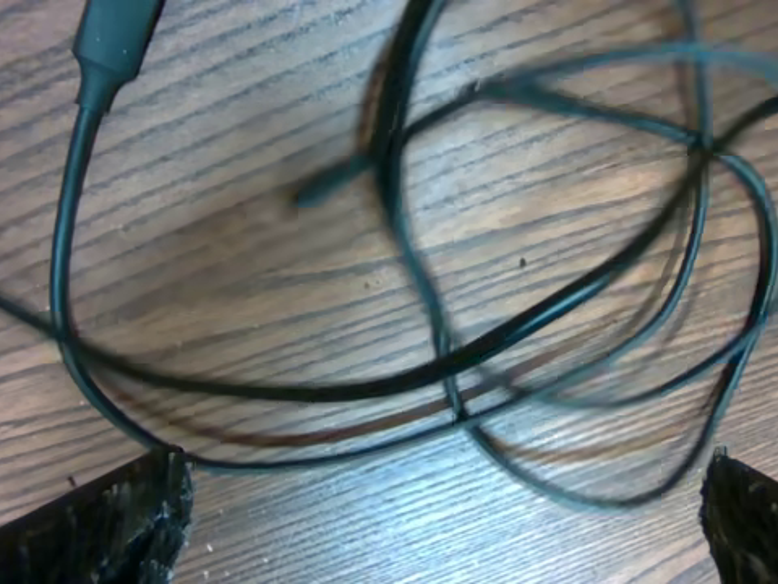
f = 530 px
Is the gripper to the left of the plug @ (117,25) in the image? No
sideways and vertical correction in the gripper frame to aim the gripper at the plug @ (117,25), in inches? Move 3.5 inches left and 3.0 inches up.
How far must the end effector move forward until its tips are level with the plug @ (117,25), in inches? 3.3 inches in the pointing direction.
